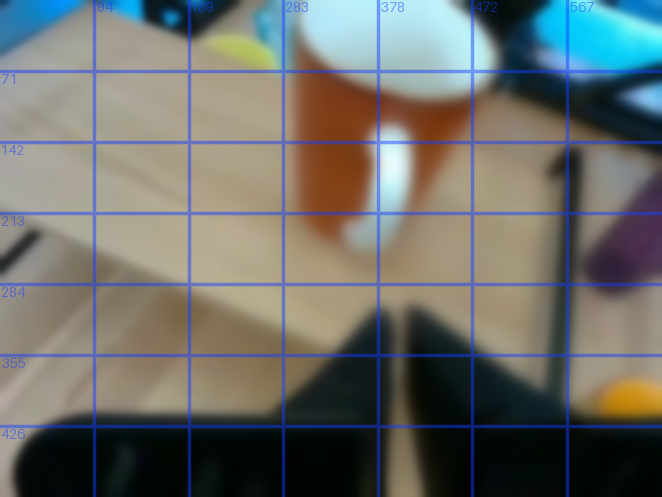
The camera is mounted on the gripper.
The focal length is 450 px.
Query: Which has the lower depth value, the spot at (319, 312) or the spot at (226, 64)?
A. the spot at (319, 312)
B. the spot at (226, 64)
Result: A. the spot at (319, 312)
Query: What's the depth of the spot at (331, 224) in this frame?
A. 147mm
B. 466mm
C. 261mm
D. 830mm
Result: C. 261mm
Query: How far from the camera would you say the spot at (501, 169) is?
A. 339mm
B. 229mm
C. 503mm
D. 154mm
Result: A. 339mm
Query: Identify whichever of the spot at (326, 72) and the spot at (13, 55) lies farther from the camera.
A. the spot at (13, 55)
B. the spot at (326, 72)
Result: A. the spot at (13, 55)
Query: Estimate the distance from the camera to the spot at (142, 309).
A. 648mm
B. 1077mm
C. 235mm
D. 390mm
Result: D. 390mm
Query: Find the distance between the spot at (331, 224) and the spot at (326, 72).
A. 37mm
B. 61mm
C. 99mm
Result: C. 99mm
